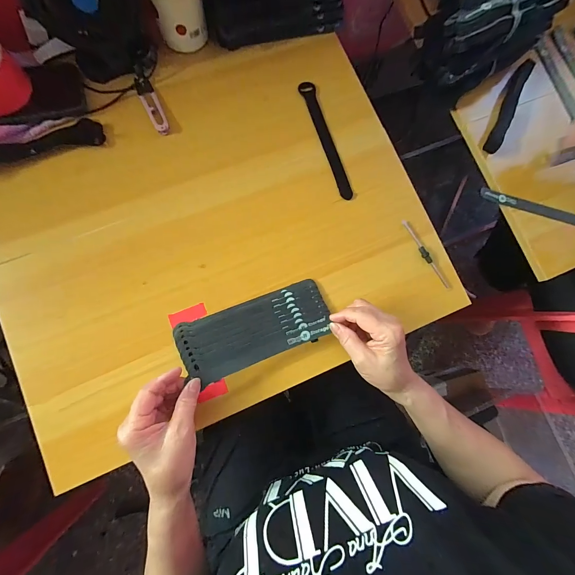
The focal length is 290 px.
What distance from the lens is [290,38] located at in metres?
0.458

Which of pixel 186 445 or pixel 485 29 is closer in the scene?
pixel 186 445

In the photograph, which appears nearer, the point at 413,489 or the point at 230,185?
the point at 413,489

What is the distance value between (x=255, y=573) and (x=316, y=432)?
24.4cm

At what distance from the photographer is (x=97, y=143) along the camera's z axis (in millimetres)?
405

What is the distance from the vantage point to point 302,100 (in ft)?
1.433

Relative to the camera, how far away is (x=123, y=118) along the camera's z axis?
41.2cm

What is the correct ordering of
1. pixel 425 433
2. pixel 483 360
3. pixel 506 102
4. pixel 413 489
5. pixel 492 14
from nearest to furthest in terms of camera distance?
pixel 413 489, pixel 425 433, pixel 492 14, pixel 506 102, pixel 483 360

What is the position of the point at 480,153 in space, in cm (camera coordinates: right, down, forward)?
(33.7, -23.4, 49.9)

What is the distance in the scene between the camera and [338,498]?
0.905 feet

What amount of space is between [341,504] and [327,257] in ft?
0.925

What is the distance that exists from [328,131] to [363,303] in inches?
10.66

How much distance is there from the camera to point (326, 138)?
0.431 meters

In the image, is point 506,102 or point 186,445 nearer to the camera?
point 186,445

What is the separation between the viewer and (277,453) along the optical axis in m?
0.460

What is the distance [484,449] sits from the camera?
0.331m

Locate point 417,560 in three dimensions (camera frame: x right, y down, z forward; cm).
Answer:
(9.6, 20.2, 21.1)

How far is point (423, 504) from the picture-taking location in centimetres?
25.3

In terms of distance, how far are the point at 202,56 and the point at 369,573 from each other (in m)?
0.645

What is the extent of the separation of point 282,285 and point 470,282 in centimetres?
99.8

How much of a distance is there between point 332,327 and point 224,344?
0.469ft

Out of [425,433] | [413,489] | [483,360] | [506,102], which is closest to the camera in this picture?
[413,489]

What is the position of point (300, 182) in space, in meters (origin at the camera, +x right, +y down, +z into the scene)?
(0.018, -0.151, 0.412)
